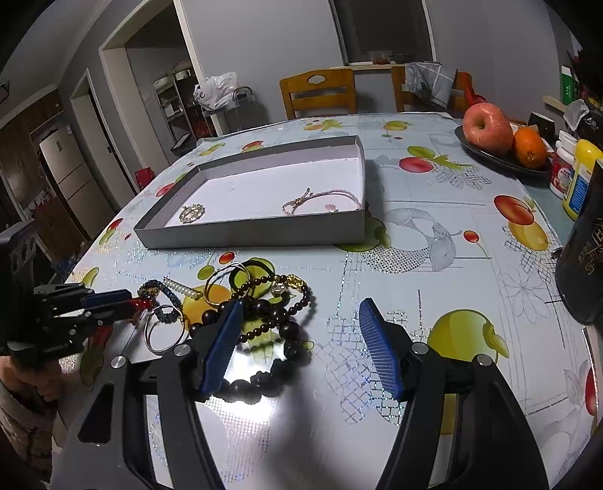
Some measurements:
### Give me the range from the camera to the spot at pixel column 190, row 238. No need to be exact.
24cm

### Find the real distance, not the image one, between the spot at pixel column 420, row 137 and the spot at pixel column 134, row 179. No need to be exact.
283cm

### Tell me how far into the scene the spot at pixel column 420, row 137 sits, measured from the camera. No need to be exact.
36cm

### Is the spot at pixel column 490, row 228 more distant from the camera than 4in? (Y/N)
Y

